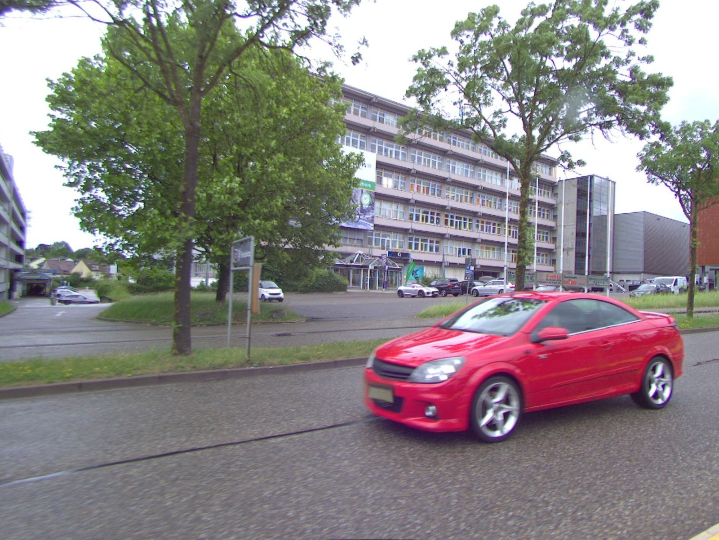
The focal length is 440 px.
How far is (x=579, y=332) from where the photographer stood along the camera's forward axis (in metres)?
4.86

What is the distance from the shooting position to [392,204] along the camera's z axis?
65.7 meters

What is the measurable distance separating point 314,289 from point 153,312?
3107cm

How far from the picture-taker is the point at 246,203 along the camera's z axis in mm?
16115

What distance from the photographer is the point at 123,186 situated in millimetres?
15300

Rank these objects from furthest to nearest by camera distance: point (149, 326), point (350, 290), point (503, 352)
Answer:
point (350, 290), point (149, 326), point (503, 352)

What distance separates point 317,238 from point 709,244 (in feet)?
226

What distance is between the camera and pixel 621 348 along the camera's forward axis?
500 cm

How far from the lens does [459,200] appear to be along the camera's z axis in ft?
234

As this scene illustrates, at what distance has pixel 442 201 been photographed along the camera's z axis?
2728 inches

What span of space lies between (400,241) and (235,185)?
53353 millimetres

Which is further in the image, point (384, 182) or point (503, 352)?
point (384, 182)

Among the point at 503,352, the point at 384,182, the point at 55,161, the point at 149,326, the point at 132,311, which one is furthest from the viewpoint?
the point at 384,182

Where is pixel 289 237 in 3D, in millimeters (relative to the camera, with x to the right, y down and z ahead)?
(-3135, -1417, 20098)

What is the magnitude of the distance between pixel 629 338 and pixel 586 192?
2466 centimetres

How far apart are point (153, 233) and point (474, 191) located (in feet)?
220

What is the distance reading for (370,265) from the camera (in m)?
56.3

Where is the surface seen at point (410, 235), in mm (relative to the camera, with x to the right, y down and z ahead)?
(7896, -5118, 67244)

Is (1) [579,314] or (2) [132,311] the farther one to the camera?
(2) [132,311]

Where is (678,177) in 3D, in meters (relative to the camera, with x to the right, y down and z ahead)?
(12.38, -3.42, 16.70)

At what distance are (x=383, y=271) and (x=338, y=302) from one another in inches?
917

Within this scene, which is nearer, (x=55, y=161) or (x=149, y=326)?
(x=149, y=326)

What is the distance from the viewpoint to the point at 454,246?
72.7 m
